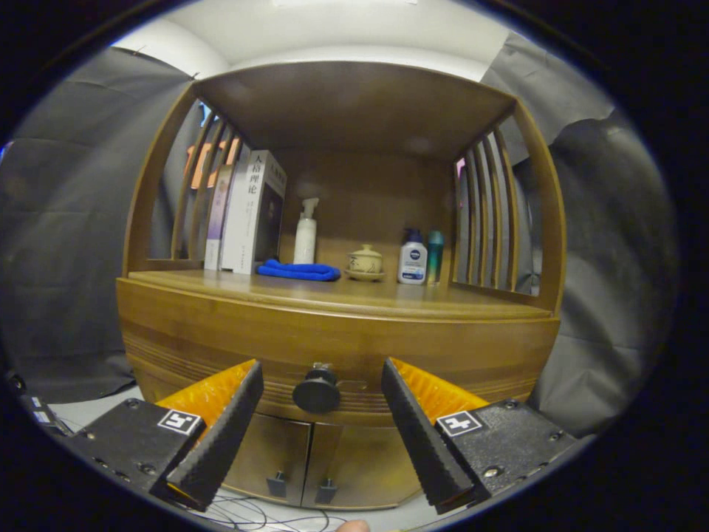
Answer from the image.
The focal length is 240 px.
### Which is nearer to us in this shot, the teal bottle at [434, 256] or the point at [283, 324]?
The closer one is the point at [283, 324].

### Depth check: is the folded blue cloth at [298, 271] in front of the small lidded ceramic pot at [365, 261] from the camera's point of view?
yes

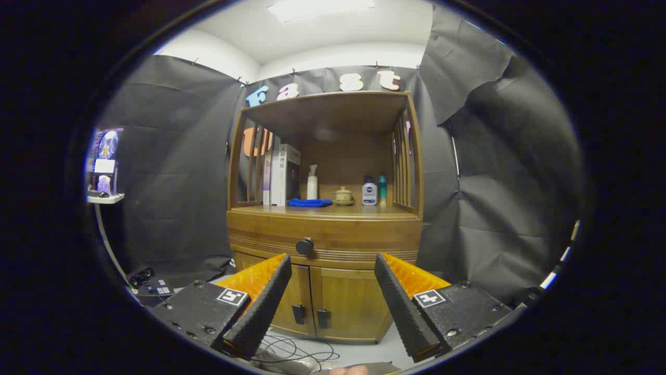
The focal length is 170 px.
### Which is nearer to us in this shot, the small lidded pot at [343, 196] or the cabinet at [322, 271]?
The closer one is the cabinet.

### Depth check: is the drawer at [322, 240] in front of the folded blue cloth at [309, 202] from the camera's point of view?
yes

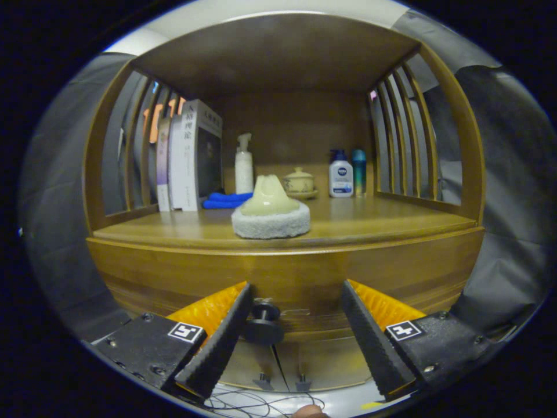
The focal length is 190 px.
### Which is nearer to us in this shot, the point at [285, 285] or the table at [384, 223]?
The closer one is the point at [285, 285].

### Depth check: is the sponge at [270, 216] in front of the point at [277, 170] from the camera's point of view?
yes

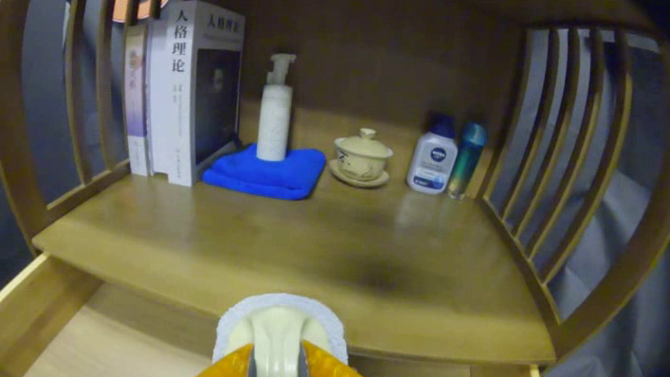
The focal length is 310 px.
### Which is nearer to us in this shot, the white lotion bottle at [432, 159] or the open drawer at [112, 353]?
The closer one is the open drawer.

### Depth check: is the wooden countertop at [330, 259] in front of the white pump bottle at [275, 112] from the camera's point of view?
yes

